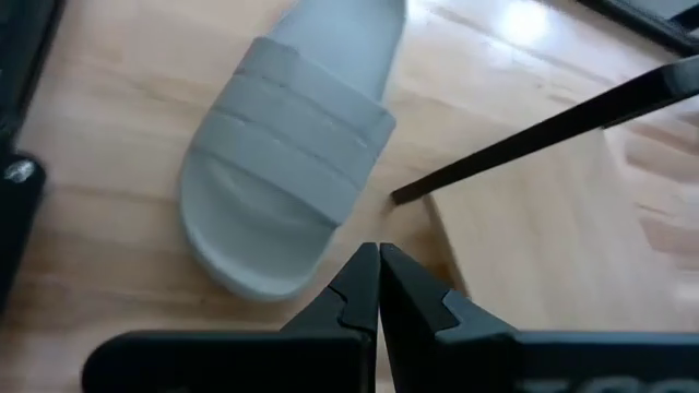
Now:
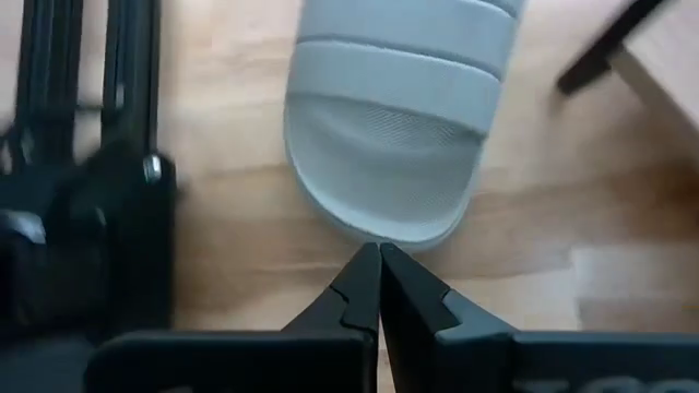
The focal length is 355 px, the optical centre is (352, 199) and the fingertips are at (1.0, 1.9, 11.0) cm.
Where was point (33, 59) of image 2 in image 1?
out of view
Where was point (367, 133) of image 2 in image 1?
[252, 199]
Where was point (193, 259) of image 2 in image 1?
[38, 272]
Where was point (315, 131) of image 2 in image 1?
[208, 183]
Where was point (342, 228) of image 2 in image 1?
[208, 269]
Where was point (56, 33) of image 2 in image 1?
out of view
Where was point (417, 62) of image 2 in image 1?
[307, 161]
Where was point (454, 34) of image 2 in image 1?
[337, 151]
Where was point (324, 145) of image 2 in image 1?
[212, 197]
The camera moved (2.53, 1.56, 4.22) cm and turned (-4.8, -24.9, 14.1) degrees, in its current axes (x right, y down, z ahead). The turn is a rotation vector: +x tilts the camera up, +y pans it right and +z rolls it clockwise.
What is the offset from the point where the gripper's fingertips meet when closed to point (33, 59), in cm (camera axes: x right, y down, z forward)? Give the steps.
In image 1: out of view, so can't triangulate
Estimated depth: about 21.9 cm
Right of the camera: about -19.9 cm
Down from the camera: about -8.8 cm
From the fingertips = (right, down, depth) - fingertips = (-19.9, -8.8, 21.9) - (1.0, 1.9, 11.0) = (-20.9, -10.7, 10.9) cm
Between the fingers? no
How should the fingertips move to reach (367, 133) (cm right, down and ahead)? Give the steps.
In image 1: (252, 199)
Lens distortion: small
With the camera's turn undone = (252, 199) rotated by (4.8, 24.9, -14.1) degrees = (407, 174)
Shift in y = 174 - 133 = 41 px
Pixels from centre = 174 - 199 = -25 px
Depth = (focal length * move down - pixels from centre * move ahead) / shift = (355 * 1.56 - (-25) * 4.22) / 41 = (553.8 - (-105.5)) / 41 = 659.3 / 41 = 16.1 cm
Right of the camera = (x - centre x) * depth / focal length = (367 - 352) * 16.1 / 355 = 0.7 cm
Down from the camera = (y - centre y) * depth / focal length = (133 - 199) * 16.1 / 355 = -3.0 cm
From the fingertips = (right, down, depth) - fingertips = (0.7, -3.0, 16.1) - (1.0, 1.9, 11.0) = (-0.3, -4.9, 5.1) cm
Between the fingers? no
